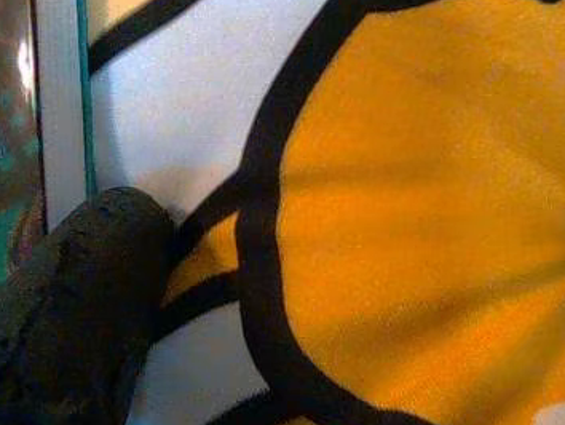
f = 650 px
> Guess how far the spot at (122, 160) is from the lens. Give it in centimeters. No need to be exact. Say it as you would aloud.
eleven centimetres
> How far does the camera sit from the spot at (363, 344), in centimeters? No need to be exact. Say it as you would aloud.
ten centimetres
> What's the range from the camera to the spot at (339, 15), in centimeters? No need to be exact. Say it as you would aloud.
ten centimetres
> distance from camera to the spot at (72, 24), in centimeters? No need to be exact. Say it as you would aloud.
eleven centimetres
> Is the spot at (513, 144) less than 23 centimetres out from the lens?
yes
